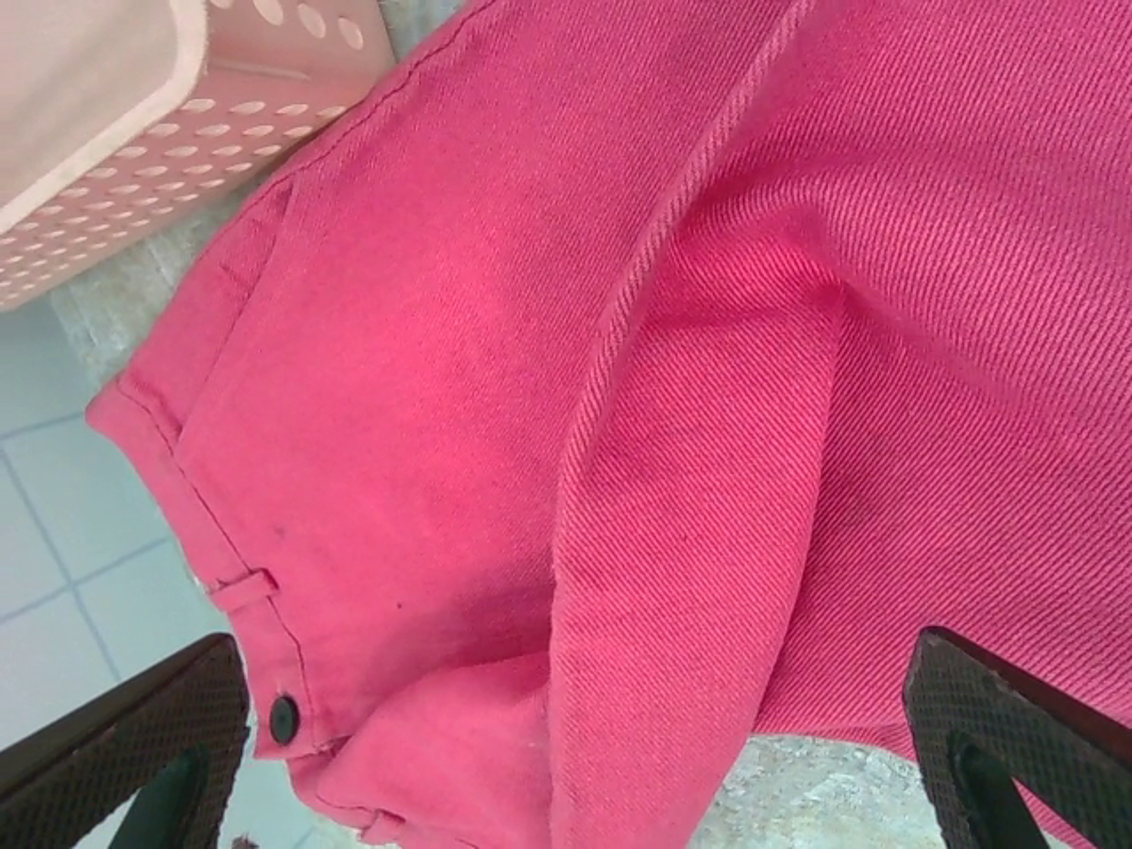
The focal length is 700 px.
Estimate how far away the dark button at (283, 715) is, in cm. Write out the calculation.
Actual size ≈ 2.2 cm
Edge pixels: (283, 696), (283, 745)
Size in pixels = 745 − 696 = 49 px
Depth = focal length × actual size ÷ size in pixels = 700 × 2.2 ÷ 49 = 31.4 cm
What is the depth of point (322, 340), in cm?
25.5
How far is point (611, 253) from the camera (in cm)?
20.3
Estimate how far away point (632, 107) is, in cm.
18.8
